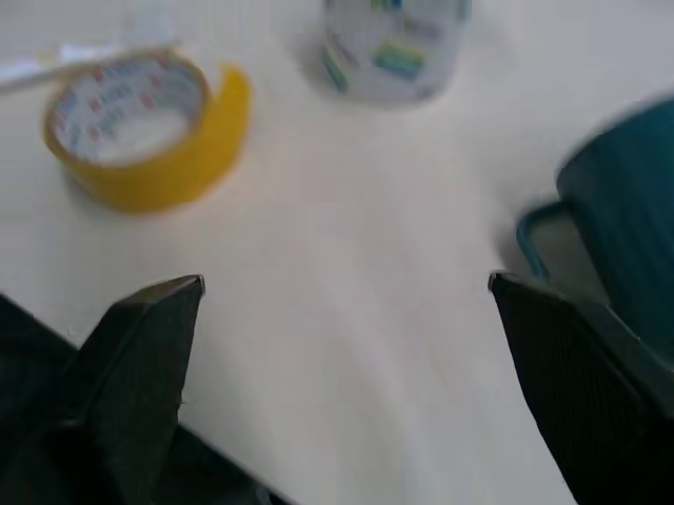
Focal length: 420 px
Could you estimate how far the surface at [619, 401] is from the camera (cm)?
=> The surface at [619, 401] lies at roughly 5.9 centimetres from the camera.
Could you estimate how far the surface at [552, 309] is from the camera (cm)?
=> The surface at [552, 309] has a depth from the camera of 7.5 centimetres.
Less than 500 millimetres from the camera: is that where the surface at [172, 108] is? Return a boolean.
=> true
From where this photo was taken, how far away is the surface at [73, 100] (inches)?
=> The camera sees the surface at [73, 100] at a depth of 8.5 inches.
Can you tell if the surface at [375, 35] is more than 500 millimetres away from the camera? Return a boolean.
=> false
